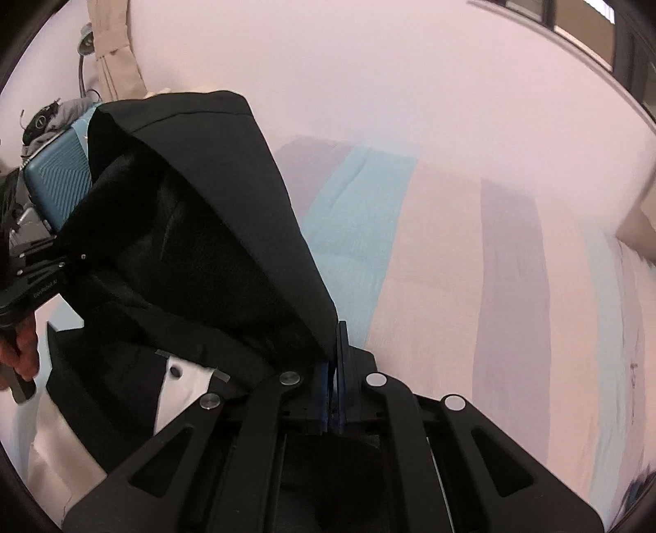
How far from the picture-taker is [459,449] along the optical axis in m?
0.05

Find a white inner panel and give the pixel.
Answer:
[185,386]

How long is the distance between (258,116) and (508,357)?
0.72 m

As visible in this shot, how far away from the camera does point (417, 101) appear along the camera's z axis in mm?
423

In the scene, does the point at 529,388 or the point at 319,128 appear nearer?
the point at 529,388

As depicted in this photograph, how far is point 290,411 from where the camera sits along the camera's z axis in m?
0.07

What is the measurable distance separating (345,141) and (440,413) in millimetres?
571

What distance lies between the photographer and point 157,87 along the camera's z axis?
516mm

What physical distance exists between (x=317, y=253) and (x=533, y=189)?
1.763 feet

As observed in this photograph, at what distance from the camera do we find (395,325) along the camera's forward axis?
293 mm

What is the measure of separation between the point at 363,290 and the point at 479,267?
0.618 feet

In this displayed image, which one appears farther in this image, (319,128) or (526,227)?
(319,128)

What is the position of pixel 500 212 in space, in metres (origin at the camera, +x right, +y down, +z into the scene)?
(0.325, -0.103, 0.397)

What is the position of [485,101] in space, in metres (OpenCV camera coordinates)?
(0.316, -0.339, 0.363)

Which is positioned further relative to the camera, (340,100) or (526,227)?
(340,100)

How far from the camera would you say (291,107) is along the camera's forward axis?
515 mm

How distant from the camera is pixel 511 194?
426mm

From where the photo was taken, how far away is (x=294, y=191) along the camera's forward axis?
42.9 cm
